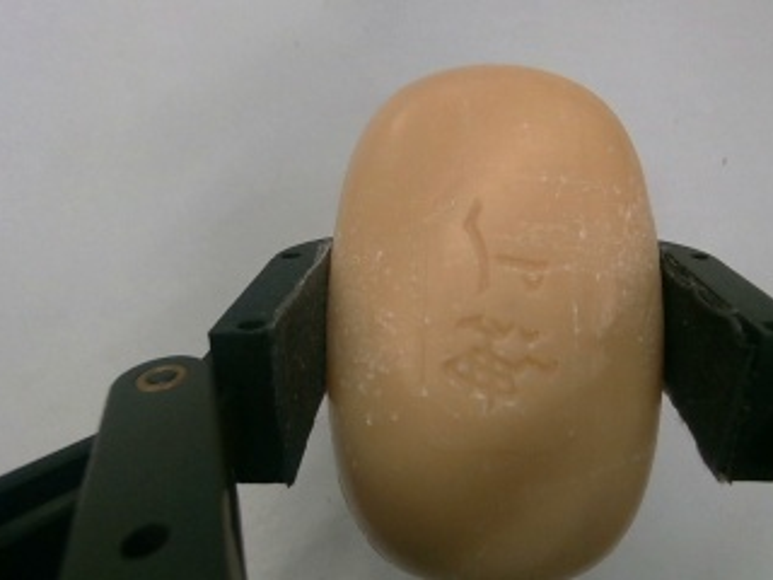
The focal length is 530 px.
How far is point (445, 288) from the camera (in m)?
0.075
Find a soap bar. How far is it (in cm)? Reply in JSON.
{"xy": [496, 308], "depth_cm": 7.4}
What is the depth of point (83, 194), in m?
0.160
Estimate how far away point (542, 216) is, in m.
0.076
